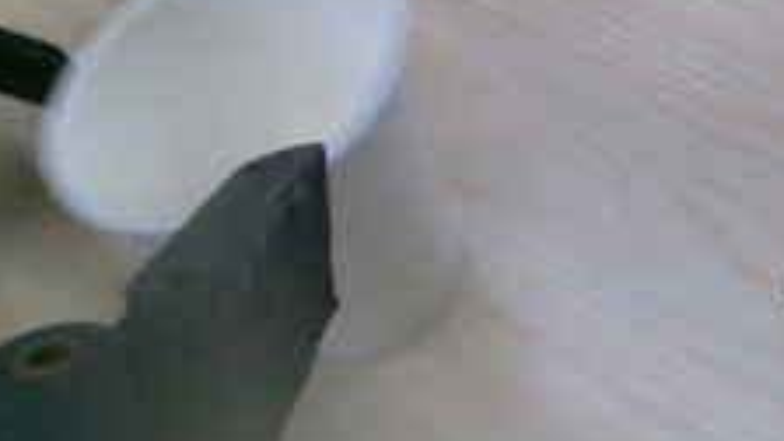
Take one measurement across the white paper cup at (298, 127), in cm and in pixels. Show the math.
Physical size ≈ 9.1 cm
Endpoints: (107, 23), (442, 205)
Size in pixels = √((442 - 107)² + (205 - 23)²) = 381 px
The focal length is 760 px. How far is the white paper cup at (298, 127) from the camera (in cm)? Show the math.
Distance from the camera = focal length · physical size / size in pixels = 760 · 9.1 / 381 = 18.2 cm
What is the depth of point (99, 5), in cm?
34.1
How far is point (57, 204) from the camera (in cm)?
27.2
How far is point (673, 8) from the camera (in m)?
0.266
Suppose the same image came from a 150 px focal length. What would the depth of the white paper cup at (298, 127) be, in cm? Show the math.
Distance from the camera = focal length · physical size / size in pixels = 150 · 9.1 / 381 = 3.6 cm
